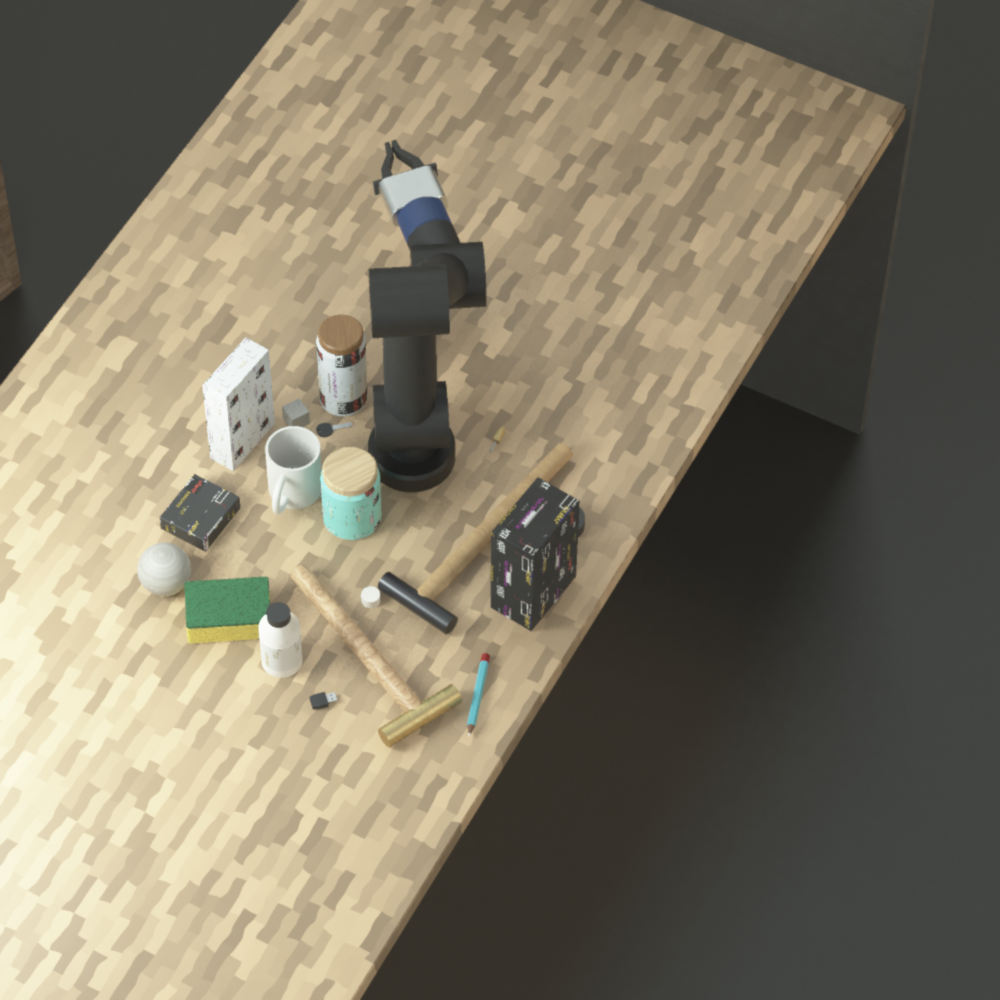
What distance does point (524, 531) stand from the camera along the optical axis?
13.629 ft

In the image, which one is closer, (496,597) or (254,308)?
(496,597)

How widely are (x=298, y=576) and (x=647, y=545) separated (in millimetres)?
1121

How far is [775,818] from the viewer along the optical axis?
5.02m

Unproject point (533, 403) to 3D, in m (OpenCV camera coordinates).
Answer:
(0.044, -0.128, 4.480)

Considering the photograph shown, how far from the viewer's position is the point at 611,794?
5044mm

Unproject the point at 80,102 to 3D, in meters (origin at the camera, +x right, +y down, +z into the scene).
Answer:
(-0.723, -0.685, 5.820)

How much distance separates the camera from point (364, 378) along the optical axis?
14.508 feet

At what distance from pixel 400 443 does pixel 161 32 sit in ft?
5.96

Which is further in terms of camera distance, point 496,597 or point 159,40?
point 159,40

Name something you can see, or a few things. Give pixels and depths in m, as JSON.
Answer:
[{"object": "ball", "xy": [164, 569], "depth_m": 4.250}]

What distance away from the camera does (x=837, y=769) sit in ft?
16.64

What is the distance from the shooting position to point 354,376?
173.02 inches

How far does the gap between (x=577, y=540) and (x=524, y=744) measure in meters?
0.90

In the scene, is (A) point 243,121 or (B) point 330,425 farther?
(A) point 243,121

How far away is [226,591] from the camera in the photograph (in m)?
4.26

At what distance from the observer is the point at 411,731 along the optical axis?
13.686ft

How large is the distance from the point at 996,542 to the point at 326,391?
135.7 cm
